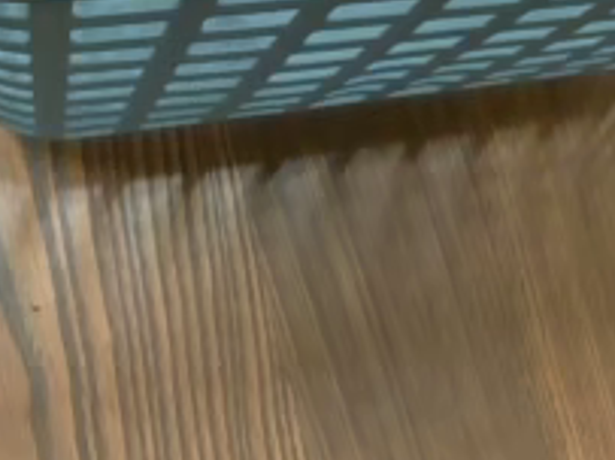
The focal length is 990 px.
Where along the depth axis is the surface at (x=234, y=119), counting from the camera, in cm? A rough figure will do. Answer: 43 cm
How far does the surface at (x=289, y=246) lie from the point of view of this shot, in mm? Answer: 458 mm
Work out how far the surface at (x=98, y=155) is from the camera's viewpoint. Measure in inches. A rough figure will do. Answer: 17 in
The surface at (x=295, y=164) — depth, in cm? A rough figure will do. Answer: 47 cm
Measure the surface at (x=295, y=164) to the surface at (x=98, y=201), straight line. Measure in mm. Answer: 94 mm
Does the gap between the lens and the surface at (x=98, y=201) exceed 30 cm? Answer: Yes
